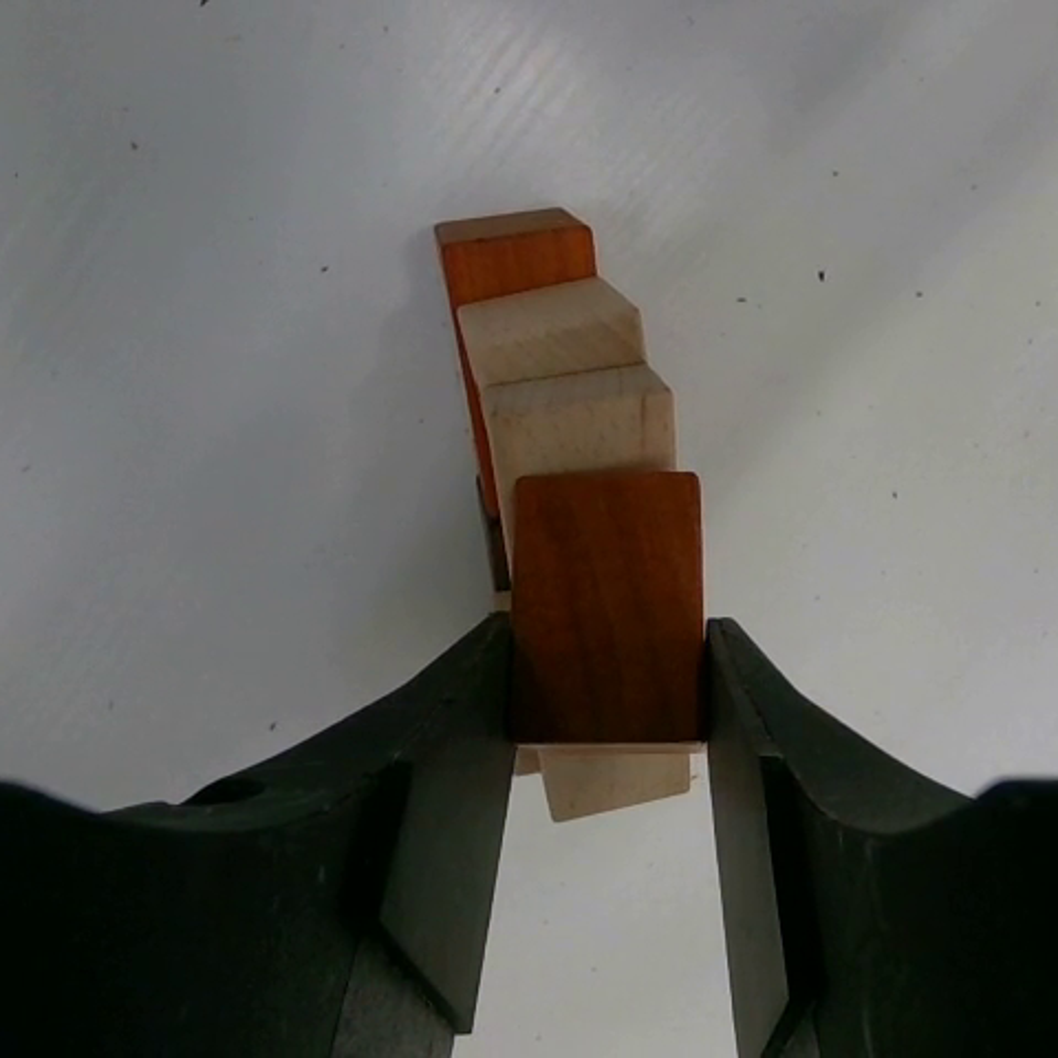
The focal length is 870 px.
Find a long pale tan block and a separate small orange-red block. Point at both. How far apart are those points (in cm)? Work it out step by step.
Long pale tan block: at (594, 419), depth: about 13.7 cm
Separate small orange-red block: at (609, 549), depth: about 13.5 cm
Difference across the image: about 2.1 cm
Depth difference = 13.7 - 13.5 = 0.2 cm
Straight-line distance = sqrt(difference across the image^2 + depth difference^2) = sqrt(2.1^2 + 0.2^2) = 2.1 cm
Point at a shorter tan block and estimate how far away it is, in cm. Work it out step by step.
Location: (565, 329)
Edge pixels: (464, 343), (641, 317)
Span in pixels = sqrt((641 - 464)^2 + (343 - 317)^2) = 179 px
Physical span: about 3.1 cm
Depth = focal length * physical span / span in pixels = 870 * 3.1 / 179 = 15.1 cm
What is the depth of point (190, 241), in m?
0.177
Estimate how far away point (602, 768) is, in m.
0.171
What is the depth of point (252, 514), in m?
0.206
